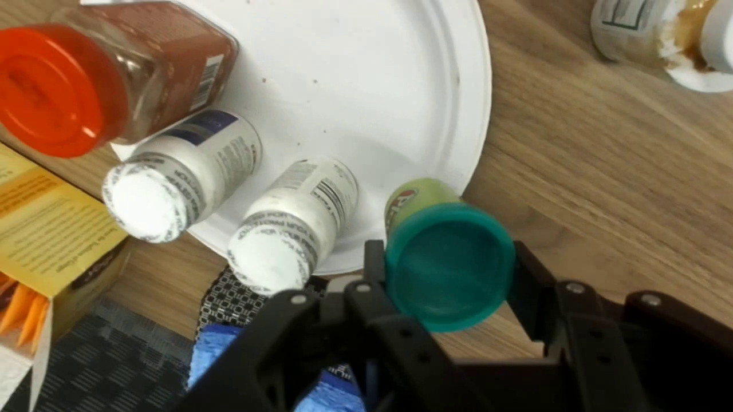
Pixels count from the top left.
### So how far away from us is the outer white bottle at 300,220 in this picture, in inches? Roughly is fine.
around 8 in

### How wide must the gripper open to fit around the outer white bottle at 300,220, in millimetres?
around 43 mm

